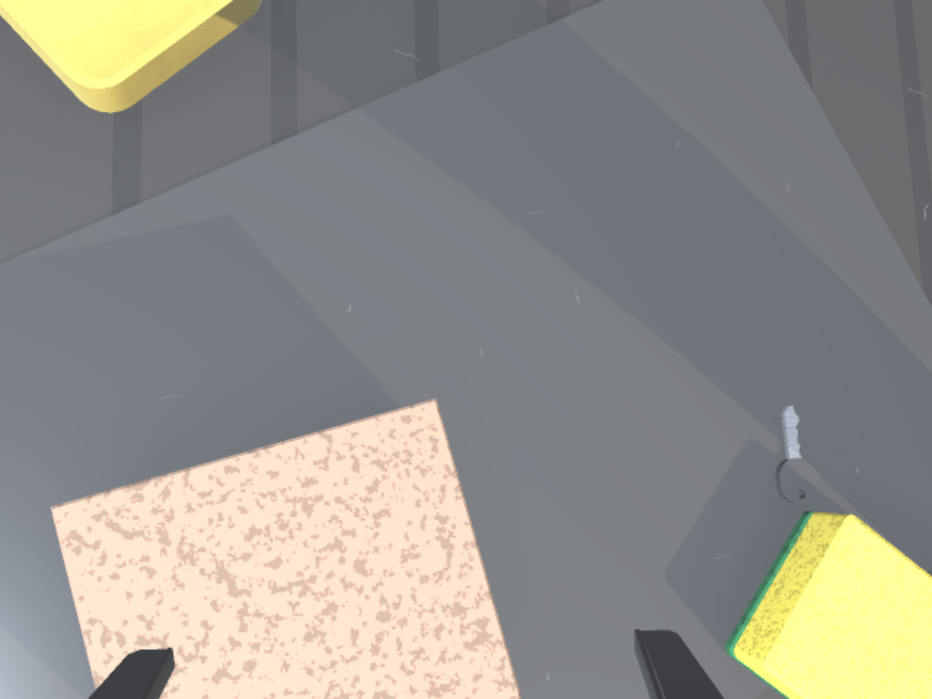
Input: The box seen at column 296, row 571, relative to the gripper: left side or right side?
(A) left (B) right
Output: A
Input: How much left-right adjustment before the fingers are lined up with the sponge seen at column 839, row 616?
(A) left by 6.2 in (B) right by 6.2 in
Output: B
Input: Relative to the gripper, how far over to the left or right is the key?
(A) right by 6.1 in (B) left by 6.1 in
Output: A
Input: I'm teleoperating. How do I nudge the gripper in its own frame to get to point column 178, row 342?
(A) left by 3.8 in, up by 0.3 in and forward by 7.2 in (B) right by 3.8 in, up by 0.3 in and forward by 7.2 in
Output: A
